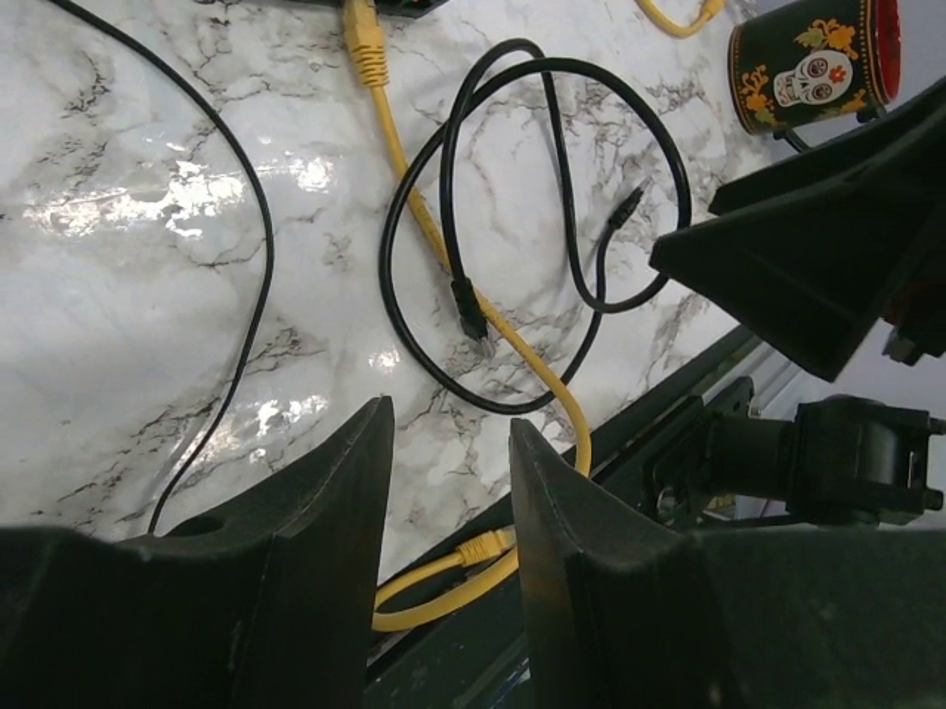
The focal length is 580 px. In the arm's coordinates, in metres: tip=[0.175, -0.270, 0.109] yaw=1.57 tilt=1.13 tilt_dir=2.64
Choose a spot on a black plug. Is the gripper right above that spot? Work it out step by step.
Black plug: pixel (470, 316)
Spot straight below the gripper: (277, 419)
Offset right in the picture ≈ 0.091 m
Offset up in the picture ≈ 0.044 m
Picture right, in the arm's axes = (cos(yaw), sin(yaw)) = (cos(1.57), sin(1.57)) = (0.001, 1.000)
Picture up, in the arm's axes = (-sin(yaw), cos(yaw)) = (-1.000, 0.001)
Move = offset right × picture right + offset up × picture up = 0.091 × (0.001, 1.000) + 0.044 × (-1.000, 0.001) = (-0.044, 0.091) m
New position = tip + move = (0.175, -0.270) + (-0.044, 0.091) = (0.131, -0.179) m
Distance to move = √((-0.044)² + 0.091²) = 0.101 m
Lined up (within 0.02 m)? 0.101 ≥ 0.02, so no
